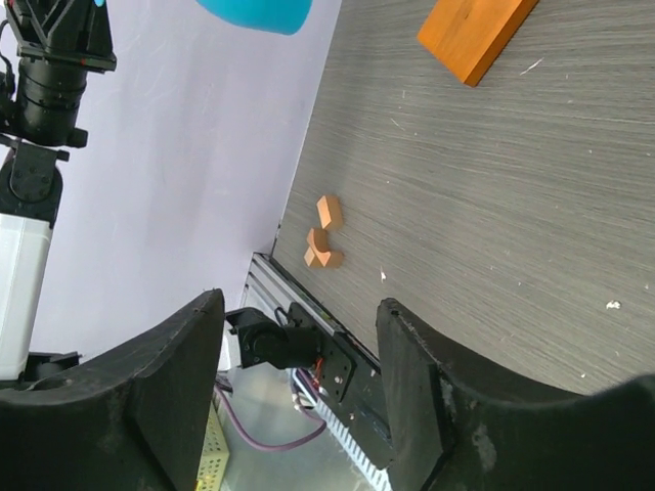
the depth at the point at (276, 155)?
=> 0.888 meters
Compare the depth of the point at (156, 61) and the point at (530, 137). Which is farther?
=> the point at (156, 61)
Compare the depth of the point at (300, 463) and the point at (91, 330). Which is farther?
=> the point at (91, 330)
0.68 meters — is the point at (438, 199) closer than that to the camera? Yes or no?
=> yes
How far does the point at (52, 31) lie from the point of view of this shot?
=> 0.371 meters
